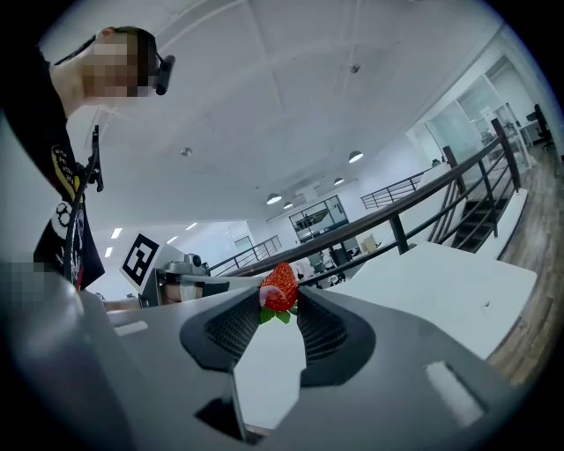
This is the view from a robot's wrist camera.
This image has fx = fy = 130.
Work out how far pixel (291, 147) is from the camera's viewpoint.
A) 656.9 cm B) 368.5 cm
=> B)
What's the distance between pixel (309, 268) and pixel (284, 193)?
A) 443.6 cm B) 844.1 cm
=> A)
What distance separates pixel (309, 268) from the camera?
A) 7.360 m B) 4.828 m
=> A)
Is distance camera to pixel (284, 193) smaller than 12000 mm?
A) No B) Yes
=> B)
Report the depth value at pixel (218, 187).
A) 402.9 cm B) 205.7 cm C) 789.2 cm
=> A)
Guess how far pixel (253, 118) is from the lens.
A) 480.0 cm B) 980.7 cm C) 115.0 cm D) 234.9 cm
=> D)
